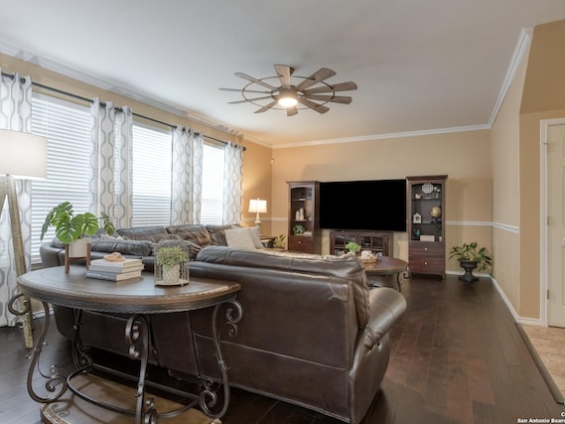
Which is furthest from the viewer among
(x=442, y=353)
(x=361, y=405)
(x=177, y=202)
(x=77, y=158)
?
(x=177, y=202)

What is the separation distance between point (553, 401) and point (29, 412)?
3.11 m

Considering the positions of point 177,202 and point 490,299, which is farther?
point 177,202

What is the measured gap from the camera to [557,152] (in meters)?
3.34

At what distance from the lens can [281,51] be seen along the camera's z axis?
3.38 metres

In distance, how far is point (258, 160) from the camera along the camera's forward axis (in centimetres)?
767

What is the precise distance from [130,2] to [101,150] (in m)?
2.08

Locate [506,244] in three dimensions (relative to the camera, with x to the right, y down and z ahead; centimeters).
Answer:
(295, 43, 433)

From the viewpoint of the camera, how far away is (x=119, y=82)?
4312 millimetres

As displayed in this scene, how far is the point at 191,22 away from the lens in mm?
2918

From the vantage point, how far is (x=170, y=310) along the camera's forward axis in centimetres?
150

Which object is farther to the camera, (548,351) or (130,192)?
(130,192)

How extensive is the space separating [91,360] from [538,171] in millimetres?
4367

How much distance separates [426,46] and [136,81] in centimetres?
346

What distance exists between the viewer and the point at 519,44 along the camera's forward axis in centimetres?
315

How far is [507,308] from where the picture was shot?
401cm

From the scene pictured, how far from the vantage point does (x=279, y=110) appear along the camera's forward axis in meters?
5.39

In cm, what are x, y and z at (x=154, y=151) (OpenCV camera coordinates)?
(-195, -92, 506)

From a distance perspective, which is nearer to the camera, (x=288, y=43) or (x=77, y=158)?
(x=288, y=43)

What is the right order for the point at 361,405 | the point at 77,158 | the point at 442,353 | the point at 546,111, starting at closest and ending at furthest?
the point at 361,405 < the point at 442,353 < the point at 546,111 < the point at 77,158

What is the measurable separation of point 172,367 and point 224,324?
2.04 feet

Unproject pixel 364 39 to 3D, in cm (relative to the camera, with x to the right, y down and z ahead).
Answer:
(78, -164, 313)

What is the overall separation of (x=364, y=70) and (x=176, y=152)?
3.13 m
